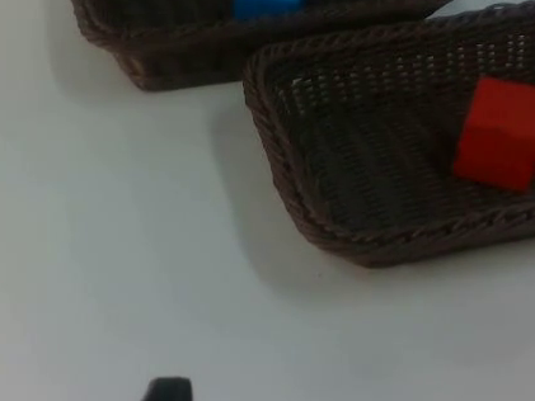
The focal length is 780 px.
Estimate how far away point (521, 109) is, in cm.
49.4
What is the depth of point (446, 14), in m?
0.671
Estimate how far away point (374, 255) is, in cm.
43.2
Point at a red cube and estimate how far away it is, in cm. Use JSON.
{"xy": [507, 128], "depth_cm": 48.4}
